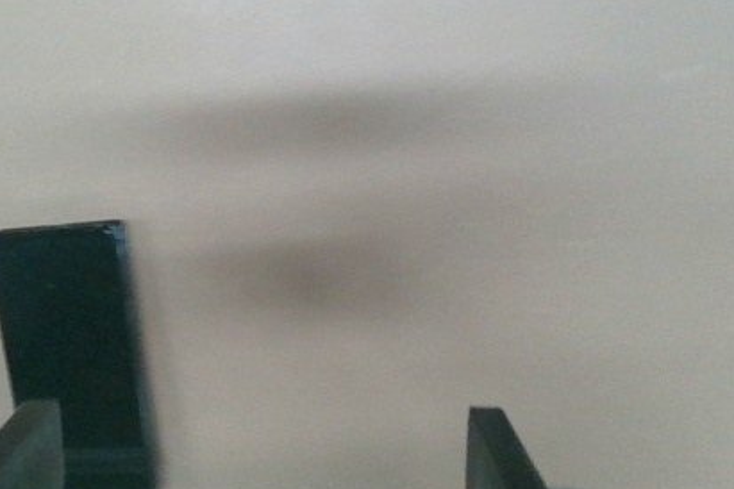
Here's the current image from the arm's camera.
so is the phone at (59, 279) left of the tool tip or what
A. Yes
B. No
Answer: A. Yes
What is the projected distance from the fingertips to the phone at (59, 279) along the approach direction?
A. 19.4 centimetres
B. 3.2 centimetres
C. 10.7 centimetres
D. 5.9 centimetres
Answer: A. 19.4 centimetres
